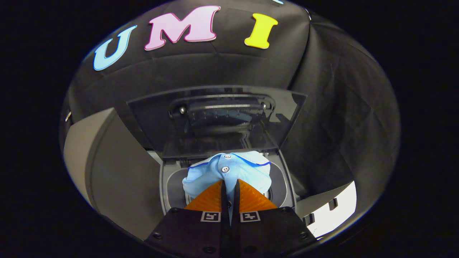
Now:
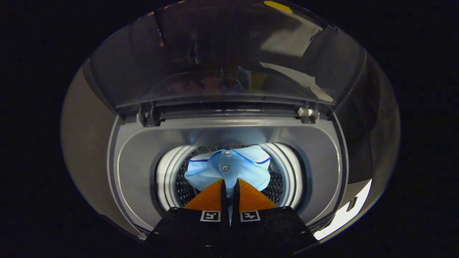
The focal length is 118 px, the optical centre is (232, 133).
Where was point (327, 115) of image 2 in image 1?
[276, 152]
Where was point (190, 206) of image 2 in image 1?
on the gripper
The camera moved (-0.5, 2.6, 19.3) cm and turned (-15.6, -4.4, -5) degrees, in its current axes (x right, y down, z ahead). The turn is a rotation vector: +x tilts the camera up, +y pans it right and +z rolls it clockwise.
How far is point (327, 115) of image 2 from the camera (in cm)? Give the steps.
In image 1: (276, 152)
Lens distortion: too large to triangulate
Depth ≈ 16.1 cm
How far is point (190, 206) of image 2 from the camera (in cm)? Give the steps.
In image 1: it moves with the camera, so can't triangulate
Depth ≈ 7.8 cm
